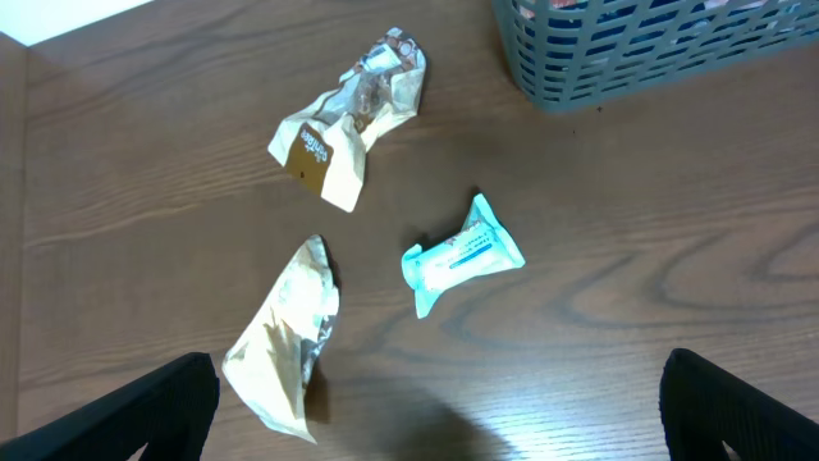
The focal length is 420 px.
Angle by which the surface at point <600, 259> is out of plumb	90°
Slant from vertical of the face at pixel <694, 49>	8°
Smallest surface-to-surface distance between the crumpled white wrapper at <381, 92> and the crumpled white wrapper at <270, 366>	41 mm
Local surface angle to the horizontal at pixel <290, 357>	72°
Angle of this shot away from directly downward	16°
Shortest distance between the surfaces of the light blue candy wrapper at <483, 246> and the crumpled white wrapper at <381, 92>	96 mm
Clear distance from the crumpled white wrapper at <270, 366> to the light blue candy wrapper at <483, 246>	83 mm
